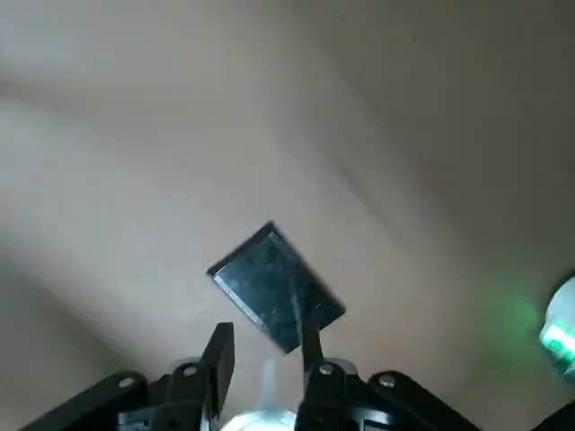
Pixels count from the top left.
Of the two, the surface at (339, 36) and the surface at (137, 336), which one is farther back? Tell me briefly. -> That would be the surface at (137, 336).
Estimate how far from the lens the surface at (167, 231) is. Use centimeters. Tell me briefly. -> I'd say 54.6 centimetres.
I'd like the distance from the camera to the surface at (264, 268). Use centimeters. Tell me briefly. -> Depth: 56.0 centimetres.
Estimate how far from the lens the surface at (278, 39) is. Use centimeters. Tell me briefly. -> 48.8 centimetres.
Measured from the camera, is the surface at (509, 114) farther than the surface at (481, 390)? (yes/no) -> No.
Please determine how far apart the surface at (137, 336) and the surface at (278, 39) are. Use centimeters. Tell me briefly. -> Roughly 52.3 centimetres.
